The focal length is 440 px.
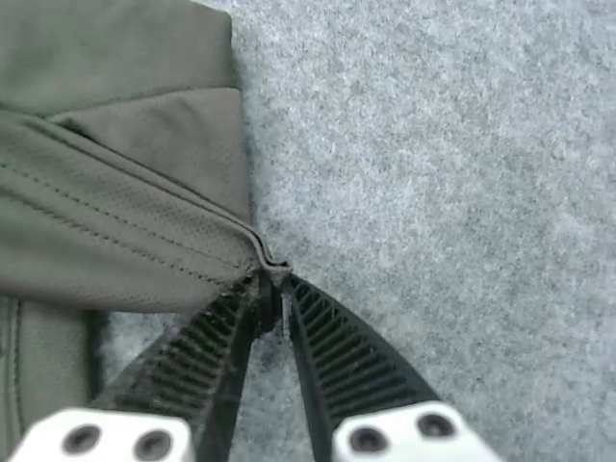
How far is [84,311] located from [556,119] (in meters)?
0.196

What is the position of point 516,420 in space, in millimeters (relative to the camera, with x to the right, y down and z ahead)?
(81, 73, 167)

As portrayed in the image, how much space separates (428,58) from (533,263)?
0.303 feet

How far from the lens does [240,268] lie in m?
0.151

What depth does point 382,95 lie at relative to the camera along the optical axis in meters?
0.176

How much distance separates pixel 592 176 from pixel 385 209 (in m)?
0.087

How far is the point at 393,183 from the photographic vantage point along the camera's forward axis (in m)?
0.173

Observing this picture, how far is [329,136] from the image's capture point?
17.3cm

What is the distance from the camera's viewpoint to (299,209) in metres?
0.169

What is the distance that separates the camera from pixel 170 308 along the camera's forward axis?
0.477ft

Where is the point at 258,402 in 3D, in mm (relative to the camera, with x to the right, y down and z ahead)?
(-16, 64, 161)

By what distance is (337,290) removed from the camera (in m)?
0.167

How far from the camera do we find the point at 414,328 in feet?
0.549

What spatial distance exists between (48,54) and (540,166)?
7.76 inches

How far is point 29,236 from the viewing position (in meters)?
0.145

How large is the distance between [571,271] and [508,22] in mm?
106

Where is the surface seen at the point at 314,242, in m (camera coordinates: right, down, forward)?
(0.004, 0.005, 0.168)

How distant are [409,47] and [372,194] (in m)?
0.063
